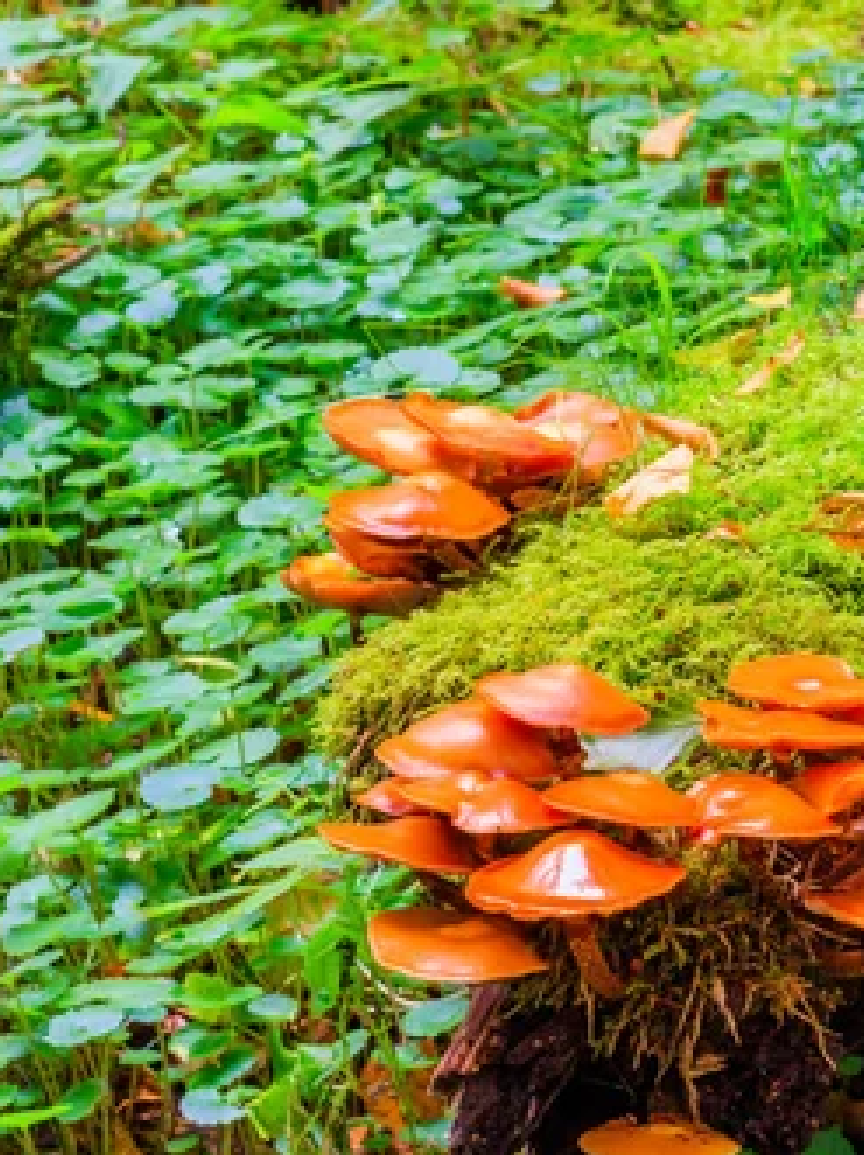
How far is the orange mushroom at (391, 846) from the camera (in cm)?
114.7
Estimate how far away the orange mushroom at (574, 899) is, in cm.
111.6
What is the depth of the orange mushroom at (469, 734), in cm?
117.2
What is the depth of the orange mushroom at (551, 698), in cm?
116.9
